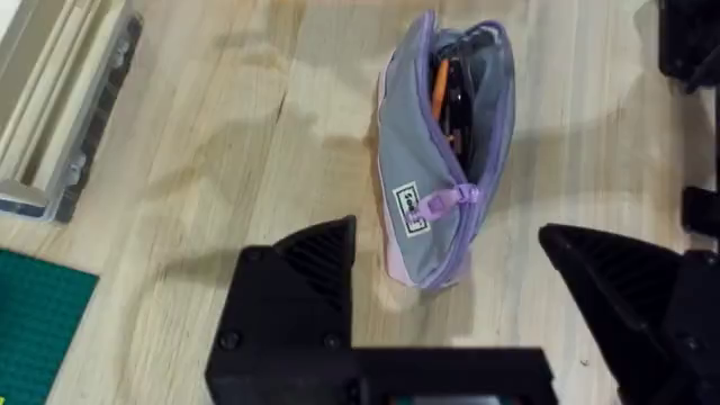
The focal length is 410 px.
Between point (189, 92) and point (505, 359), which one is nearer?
point (505, 359)

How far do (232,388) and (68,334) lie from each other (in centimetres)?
28.1

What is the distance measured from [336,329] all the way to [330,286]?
24 mm

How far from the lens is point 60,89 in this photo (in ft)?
0.999

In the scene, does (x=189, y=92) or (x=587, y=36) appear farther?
(x=587, y=36)

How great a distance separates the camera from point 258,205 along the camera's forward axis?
0.354 metres

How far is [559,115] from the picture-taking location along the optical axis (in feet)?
1.368

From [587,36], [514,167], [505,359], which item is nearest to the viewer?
[505,359]

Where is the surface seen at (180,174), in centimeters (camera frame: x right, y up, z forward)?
(-15.1, 2.7, 35.0)

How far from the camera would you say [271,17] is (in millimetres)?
394

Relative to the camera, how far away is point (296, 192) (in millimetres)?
361

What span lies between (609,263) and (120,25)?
37.6cm

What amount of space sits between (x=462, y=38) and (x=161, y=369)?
1.174ft

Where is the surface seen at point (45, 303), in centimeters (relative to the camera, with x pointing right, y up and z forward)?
(-23.7, -7.4, 31.2)

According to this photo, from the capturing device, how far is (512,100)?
30.6 centimetres

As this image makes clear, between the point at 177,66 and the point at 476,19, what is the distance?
0.301 m

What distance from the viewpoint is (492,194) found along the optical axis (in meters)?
0.293

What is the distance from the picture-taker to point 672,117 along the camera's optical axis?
43.6 centimetres

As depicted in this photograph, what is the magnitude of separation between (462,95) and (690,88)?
285 mm

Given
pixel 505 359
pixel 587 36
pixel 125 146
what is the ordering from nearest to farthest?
pixel 505 359, pixel 125 146, pixel 587 36

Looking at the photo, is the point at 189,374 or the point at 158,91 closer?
the point at 189,374

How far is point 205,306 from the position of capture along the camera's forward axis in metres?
0.331

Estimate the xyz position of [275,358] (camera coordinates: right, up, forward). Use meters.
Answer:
(-0.022, -0.041, 0.111)
